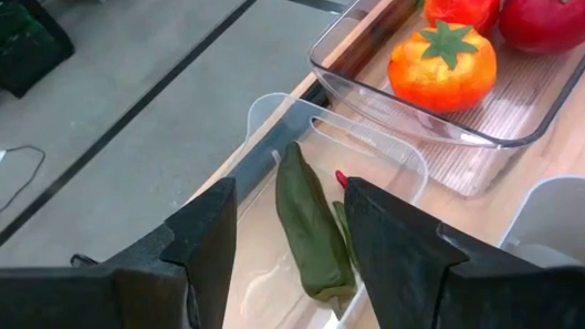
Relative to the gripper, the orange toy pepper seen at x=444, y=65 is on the right.
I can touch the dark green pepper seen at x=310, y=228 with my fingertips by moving 3 cm to the right, 10 cm down and 12 cm forward.
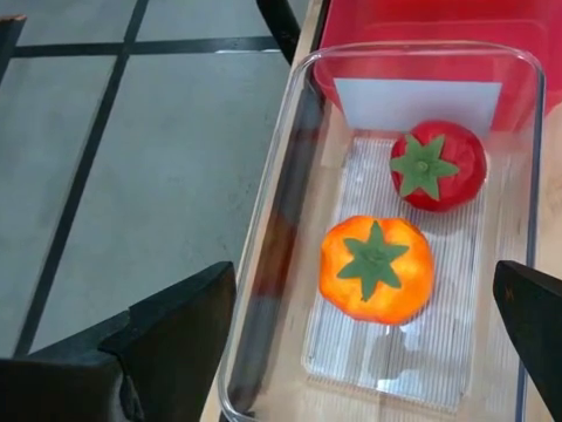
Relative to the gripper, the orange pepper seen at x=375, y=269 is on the right.
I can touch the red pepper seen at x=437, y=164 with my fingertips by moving 6 cm to the right, 0 cm up and 15 cm forward.
